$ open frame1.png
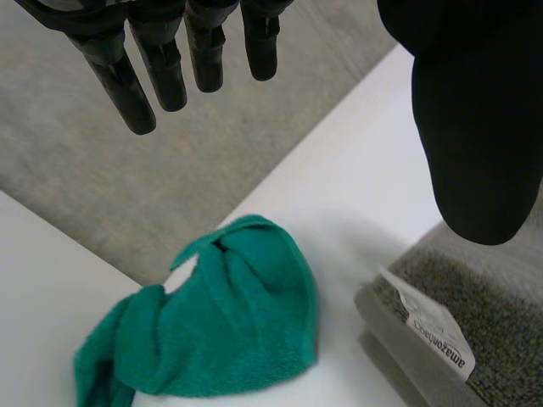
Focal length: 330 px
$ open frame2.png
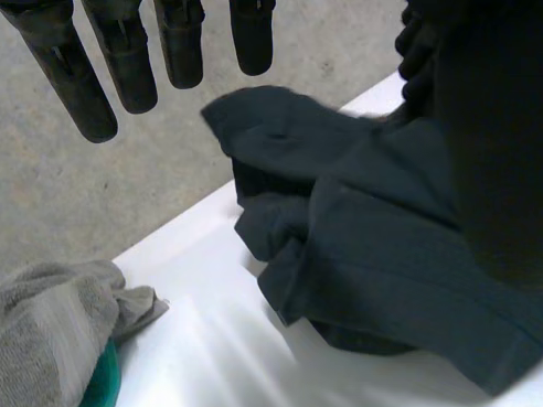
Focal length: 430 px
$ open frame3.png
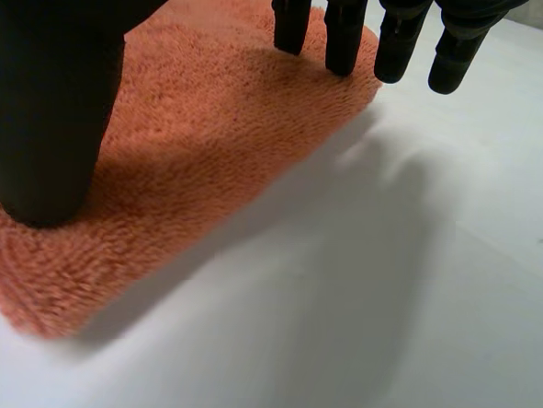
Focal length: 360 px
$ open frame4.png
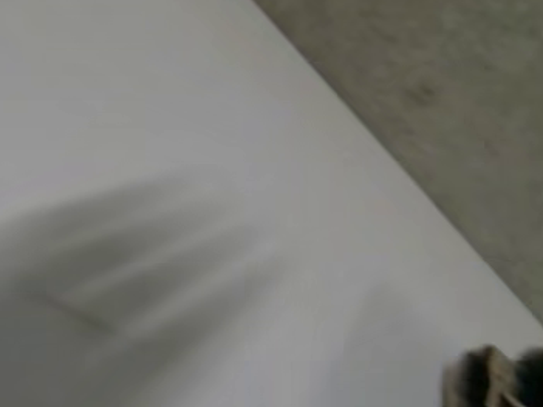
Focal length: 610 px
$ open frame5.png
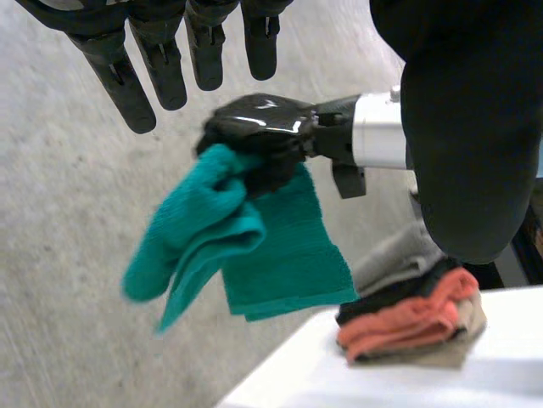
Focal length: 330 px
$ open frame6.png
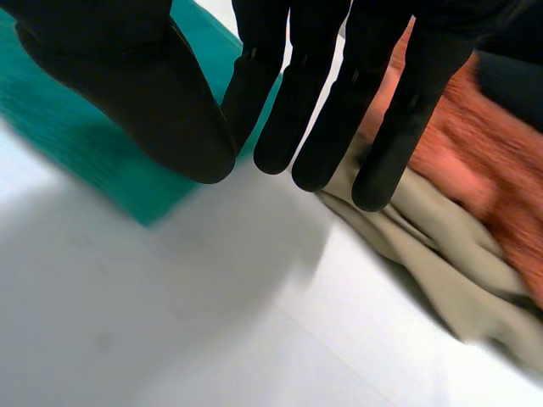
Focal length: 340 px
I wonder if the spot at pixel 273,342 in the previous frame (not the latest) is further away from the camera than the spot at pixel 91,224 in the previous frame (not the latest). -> Yes
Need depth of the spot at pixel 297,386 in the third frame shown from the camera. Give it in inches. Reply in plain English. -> 4.1 in.
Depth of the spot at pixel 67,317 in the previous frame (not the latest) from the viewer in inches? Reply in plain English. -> I'd say 22.4 in.
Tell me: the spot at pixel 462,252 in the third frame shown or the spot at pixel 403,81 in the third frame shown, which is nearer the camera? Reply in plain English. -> I'd say the spot at pixel 462,252 in the third frame shown.
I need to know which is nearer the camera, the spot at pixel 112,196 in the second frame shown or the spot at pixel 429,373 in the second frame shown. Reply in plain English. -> It's the spot at pixel 429,373 in the second frame shown.
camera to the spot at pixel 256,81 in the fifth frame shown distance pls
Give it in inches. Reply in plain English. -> 43.8 in, roughly.
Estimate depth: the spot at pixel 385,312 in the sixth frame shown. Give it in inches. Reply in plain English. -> The spot at pixel 385,312 in the sixth frame shown sits about 6.9 in away.
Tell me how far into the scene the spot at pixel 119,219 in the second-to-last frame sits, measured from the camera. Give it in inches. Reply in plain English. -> It's roughly 26.6 in from the lens.
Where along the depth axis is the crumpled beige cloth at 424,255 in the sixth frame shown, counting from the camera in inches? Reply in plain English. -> It's about 7.0 in away.
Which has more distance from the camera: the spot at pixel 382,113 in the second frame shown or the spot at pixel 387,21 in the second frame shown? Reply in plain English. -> My answer is the spot at pixel 387,21 in the second frame shown.
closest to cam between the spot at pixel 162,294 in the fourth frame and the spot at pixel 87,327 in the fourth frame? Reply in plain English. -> The spot at pixel 87,327 in the fourth frame is the nearer one.
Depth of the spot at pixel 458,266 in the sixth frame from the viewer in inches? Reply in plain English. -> 7.0 in from the camera.
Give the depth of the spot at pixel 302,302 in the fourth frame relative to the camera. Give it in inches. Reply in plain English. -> The spot at pixel 302,302 in the fourth frame sits about 14.5 in away.
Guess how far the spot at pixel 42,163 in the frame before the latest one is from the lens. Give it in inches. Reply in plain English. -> Roughly 24.0 in from the viewpoint.
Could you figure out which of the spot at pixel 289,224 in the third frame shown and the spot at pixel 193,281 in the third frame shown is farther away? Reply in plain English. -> The spot at pixel 289,224 in the third frame shown is the more distant one.
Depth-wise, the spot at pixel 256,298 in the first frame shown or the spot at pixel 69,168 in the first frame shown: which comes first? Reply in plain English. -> The spot at pixel 256,298 in the first frame shown sits closer.
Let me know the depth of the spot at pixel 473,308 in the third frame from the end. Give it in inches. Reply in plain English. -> Somewhere near 22.1 in.
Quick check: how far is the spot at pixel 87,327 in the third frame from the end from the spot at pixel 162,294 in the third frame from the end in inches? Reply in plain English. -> About 1.9 in.
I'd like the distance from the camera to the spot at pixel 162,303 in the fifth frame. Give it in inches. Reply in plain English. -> 27.1 in, roughly.
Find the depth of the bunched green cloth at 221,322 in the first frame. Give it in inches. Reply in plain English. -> Around 11.6 in.
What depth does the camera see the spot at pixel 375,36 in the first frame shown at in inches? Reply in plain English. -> The camera is 23.4 in from the spot at pixel 375,36 in the first frame shown.
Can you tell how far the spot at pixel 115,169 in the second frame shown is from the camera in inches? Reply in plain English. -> 25.8 in, roughly.
